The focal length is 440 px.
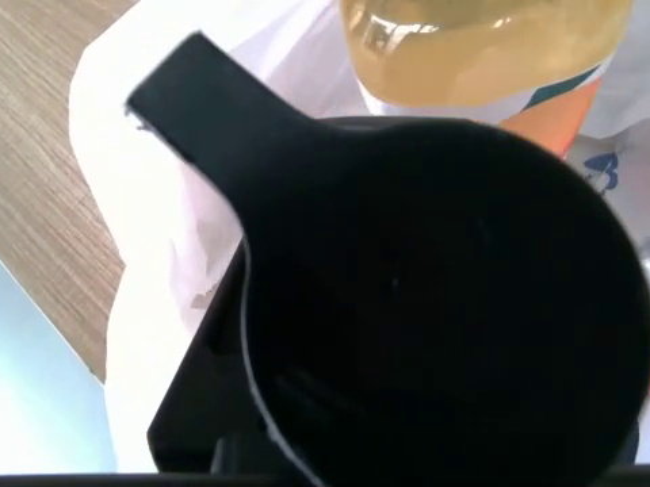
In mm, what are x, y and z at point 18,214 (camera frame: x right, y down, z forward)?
(-194, -19, 271)

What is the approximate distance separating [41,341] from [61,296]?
3.522ft

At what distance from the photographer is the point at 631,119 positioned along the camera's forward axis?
164 mm

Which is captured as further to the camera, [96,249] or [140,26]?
[96,249]

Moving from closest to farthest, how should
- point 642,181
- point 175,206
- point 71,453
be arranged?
point 642,181 < point 175,206 < point 71,453

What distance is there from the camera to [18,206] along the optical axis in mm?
273

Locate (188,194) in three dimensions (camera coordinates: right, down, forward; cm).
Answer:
(-6.4, -2.3, 20.5)

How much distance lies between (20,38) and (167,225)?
0.243m

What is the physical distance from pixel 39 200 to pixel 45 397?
1.036 m

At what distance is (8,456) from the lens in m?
1.045

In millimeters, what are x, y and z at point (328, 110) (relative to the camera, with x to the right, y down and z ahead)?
(2, -69, 226)

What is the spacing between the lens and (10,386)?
3.600 ft

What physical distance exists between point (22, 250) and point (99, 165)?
0.441 feet

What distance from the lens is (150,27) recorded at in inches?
6.74

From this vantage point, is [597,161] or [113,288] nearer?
[597,161]

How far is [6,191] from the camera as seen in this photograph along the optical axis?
0.279 m

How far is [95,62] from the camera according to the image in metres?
0.163

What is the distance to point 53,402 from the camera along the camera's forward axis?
1.063 meters

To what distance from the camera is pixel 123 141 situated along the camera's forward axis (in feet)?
0.581

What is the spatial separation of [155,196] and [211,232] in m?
0.032

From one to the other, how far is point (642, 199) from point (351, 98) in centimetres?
13.2

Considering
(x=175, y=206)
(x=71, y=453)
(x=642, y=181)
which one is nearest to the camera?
(x=642, y=181)

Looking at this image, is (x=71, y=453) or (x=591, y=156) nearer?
(x=591, y=156)
